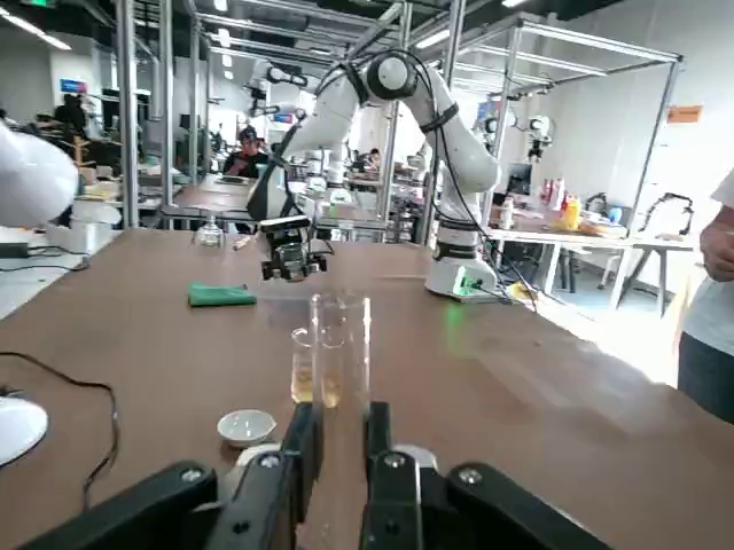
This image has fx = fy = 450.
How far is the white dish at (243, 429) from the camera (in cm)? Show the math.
Real size ≈ 6.6 cm
Edges: (223, 438), (270, 414)
Size in the image = √((270 − 223)² + (438 − 414)²) = 53 px
Depth = focal length × real size / size in the image = 450 × 6.6 / 53 = 56.0 cm
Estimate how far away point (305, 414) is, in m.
0.139
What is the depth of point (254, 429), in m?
0.538
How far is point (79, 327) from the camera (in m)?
0.802
